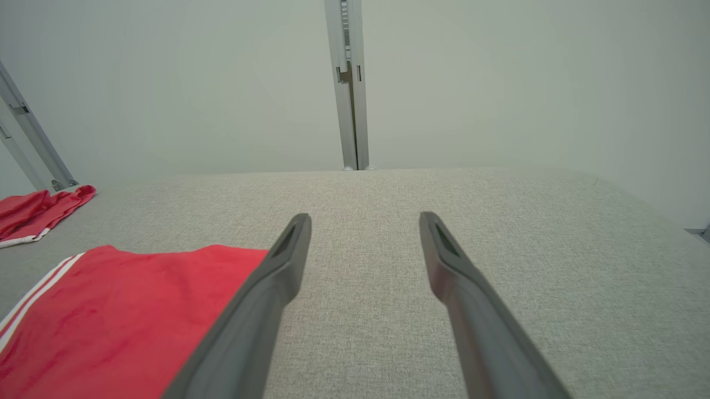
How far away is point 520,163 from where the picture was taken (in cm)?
71.9

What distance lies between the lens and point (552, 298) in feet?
0.735

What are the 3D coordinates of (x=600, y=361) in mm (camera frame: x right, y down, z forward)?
(168, 112, 180)

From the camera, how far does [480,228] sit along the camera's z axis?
1.003ft

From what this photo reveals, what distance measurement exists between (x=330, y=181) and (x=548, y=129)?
57.9cm

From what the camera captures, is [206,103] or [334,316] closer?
[334,316]

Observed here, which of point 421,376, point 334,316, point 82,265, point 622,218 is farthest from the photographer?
point 622,218

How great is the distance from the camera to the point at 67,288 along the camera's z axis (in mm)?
223

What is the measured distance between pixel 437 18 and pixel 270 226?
1.834ft

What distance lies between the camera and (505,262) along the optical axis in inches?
10.26

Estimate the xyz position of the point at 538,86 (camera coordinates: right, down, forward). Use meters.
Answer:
(0.420, -0.257, 0.618)

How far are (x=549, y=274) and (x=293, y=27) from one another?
675 mm

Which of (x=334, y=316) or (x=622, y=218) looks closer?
(x=334, y=316)

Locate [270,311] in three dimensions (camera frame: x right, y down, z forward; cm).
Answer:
(-2.2, 2.9, 7.1)

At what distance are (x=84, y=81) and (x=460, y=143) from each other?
1.055 metres

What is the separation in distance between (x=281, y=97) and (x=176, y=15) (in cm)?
30.1

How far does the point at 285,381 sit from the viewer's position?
0.189 metres

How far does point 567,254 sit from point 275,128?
2.282 feet

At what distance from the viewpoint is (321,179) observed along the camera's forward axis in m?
0.444

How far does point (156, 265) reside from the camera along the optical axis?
0.256m

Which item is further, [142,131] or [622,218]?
[142,131]

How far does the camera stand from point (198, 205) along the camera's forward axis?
39.6 centimetres

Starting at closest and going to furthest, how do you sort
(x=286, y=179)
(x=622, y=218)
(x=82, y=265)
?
(x=82, y=265) < (x=622, y=218) < (x=286, y=179)
